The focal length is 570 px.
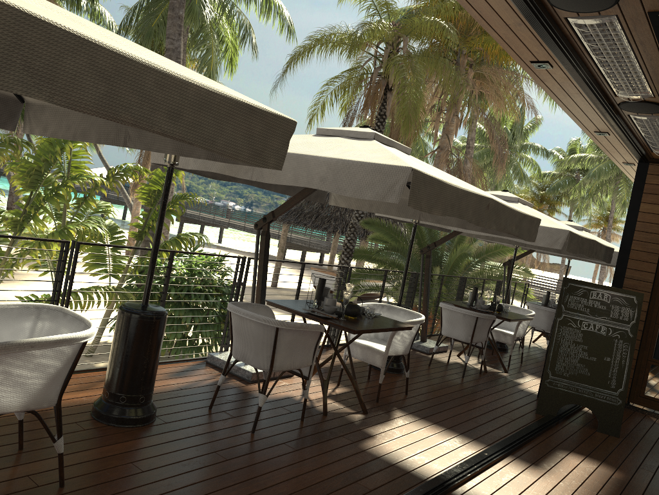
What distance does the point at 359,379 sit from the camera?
5665 millimetres

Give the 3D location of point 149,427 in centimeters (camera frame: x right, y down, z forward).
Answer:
(-114, 120, 361)

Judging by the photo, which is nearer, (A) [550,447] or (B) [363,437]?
(B) [363,437]

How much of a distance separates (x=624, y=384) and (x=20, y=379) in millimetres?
5292

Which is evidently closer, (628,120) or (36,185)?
(628,120)

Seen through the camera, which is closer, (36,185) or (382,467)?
(382,467)

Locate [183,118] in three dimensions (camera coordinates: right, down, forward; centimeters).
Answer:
(-48, -39, 187)

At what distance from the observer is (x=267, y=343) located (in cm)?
386

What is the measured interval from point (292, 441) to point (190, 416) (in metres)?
0.72

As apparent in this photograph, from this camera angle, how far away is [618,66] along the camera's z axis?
4.12m

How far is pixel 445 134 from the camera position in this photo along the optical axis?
17.8m

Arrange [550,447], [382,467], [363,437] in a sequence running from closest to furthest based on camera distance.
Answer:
[382,467] < [363,437] < [550,447]

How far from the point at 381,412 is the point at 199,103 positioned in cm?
356

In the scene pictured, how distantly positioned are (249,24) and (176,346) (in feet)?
53.1

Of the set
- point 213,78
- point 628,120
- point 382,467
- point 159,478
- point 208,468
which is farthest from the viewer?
point 213,78

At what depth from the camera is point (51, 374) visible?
257cm

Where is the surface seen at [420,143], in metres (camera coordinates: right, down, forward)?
(7.12, -7.28, 44.63)

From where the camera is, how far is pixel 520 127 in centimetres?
2065

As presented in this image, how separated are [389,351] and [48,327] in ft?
9.65

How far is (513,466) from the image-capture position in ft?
13.7

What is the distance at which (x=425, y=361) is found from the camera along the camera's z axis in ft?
23.3

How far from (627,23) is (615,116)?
2071mm

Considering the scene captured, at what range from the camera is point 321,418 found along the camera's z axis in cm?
437
